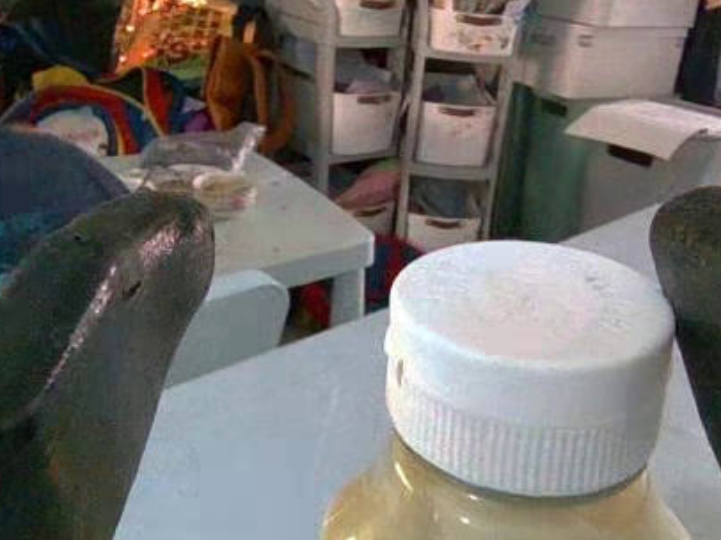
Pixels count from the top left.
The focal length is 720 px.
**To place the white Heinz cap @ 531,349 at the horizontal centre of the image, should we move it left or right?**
Left

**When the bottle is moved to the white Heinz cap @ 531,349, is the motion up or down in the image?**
Up

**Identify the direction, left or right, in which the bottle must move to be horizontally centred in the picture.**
Left

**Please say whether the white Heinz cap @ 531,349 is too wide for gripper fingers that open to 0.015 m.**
Yes

